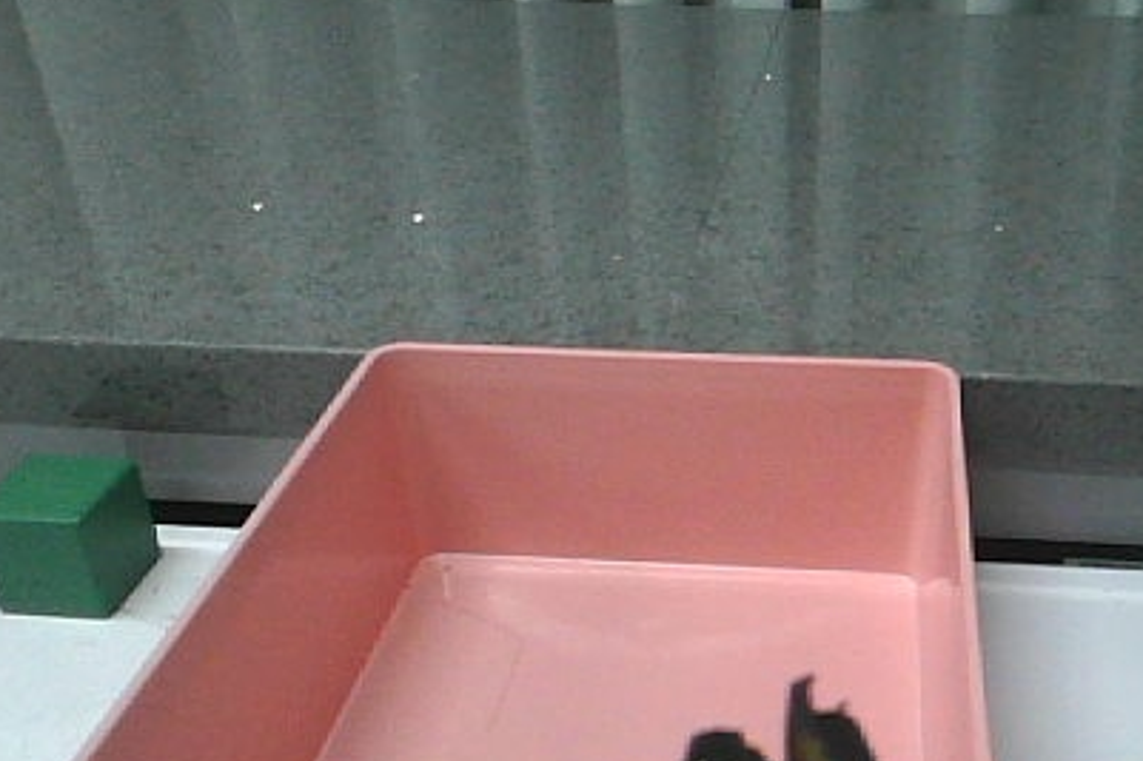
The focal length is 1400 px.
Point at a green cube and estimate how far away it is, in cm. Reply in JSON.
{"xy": [66, 540], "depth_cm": 56.8}
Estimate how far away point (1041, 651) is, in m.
0.571
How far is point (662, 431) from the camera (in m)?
0.578
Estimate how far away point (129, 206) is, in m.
0.738
